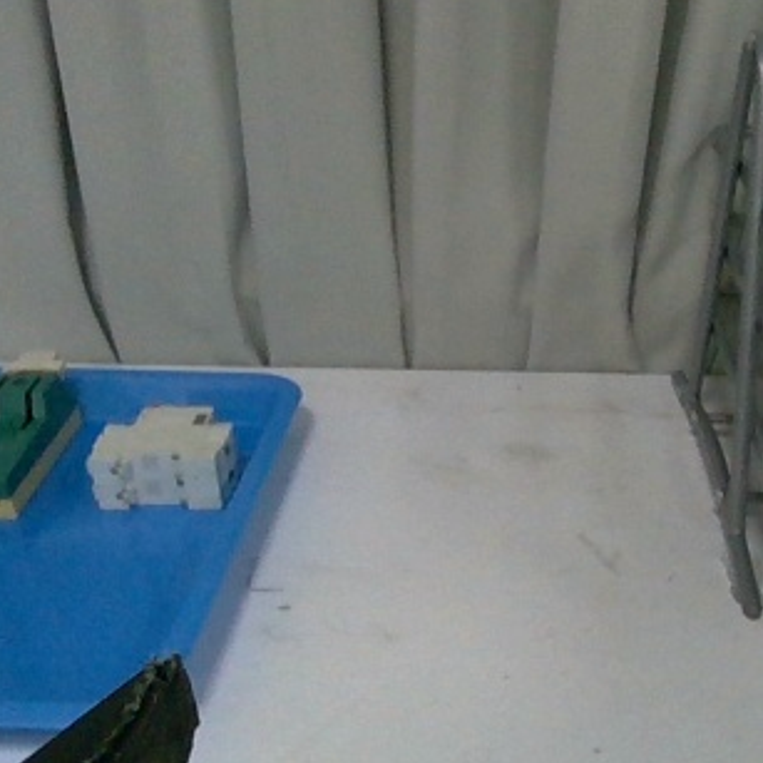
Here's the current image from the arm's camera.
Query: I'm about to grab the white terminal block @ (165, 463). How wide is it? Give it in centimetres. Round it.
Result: Edge to edge, the white terminal block @ (165, 463) spans 8 centimetres.
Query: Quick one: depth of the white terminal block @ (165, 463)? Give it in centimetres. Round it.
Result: The camera sees the white terminal block @ (165, 463) at a depth of 57 centimetres.
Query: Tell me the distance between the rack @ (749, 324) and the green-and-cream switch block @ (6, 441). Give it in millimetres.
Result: The distance of the rack @ (749, 324) from the green-and-cream switch block @ (6, 441) is about 433 millimetres.
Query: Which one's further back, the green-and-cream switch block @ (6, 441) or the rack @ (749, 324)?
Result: Between the green-and-cream switch block @ (6, 441) and the rack @ (749, 324), the one lying at greater depth is the green-and-cream switch block.
